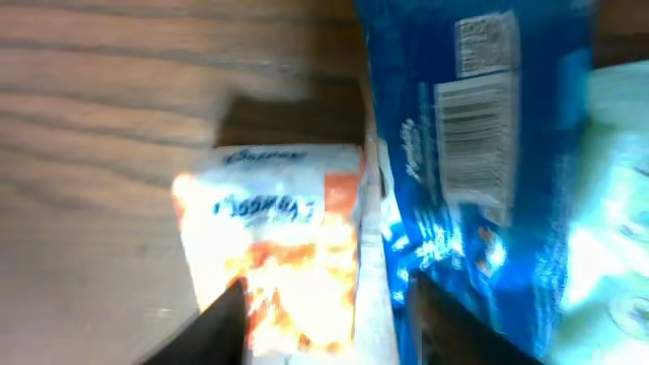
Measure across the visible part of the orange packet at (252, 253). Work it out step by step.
Actual size ≈ 4.9 cm
Edges: (186, 253), (356, 253)
Size in the image = 356 - 186 = 170 px
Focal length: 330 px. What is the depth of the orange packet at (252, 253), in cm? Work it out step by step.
Distance = focal length × actual size / size in the image = 330 × 4.9 / 170 = 9.5 cm
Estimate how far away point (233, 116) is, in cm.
11.4
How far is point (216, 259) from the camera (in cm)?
9.4
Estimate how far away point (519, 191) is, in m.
0.094
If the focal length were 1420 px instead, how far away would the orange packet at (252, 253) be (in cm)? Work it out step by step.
Distance = focal length × actual size / size in the image = 1420 × 4.9 / 170 = 40.9 cm
